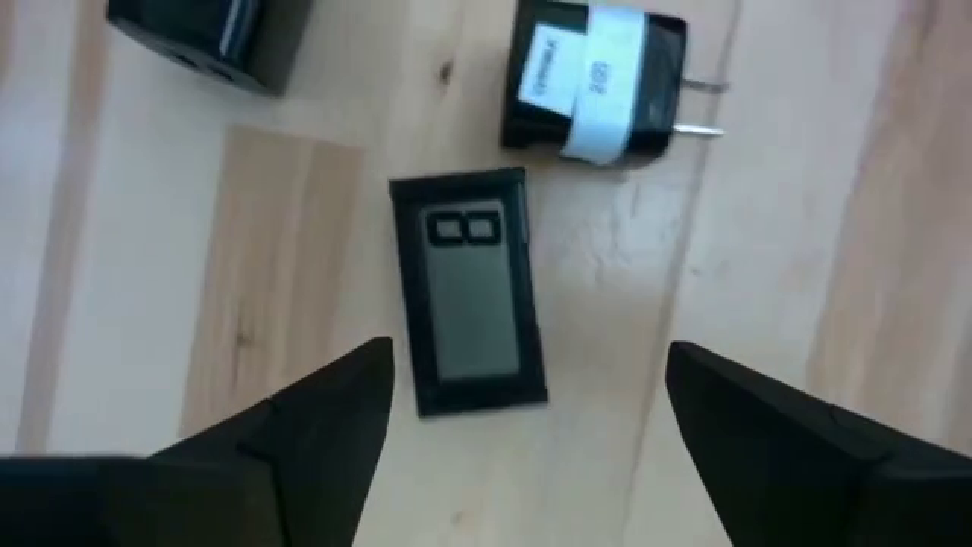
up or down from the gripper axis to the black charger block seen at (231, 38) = up
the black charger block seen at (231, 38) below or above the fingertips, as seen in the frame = above
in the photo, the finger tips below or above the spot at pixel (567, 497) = above
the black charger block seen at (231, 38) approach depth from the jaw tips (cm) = 2.1
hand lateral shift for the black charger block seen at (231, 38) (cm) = left: 6.6
